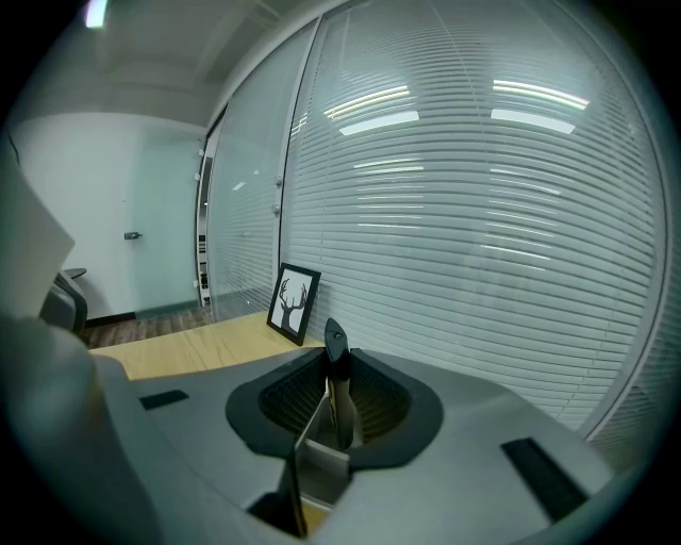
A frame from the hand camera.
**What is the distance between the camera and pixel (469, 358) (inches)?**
10.1 in

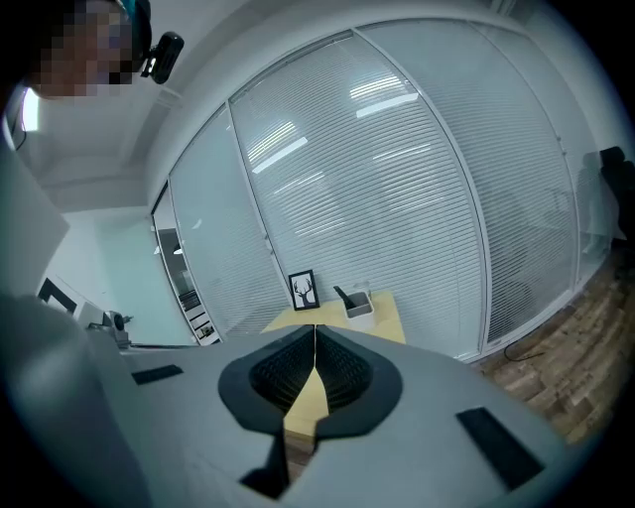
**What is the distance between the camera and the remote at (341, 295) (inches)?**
20.2 in

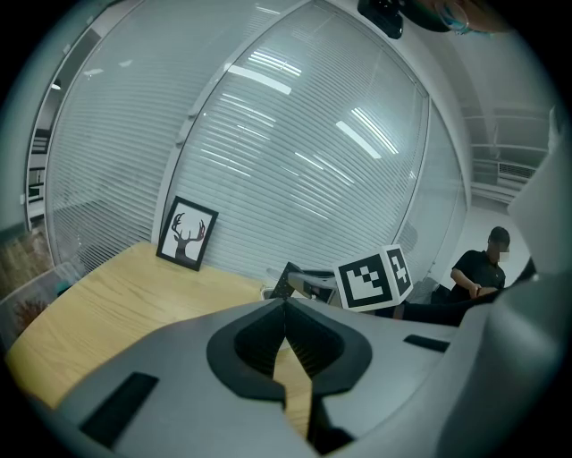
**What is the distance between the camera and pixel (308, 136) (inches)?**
17.5 in

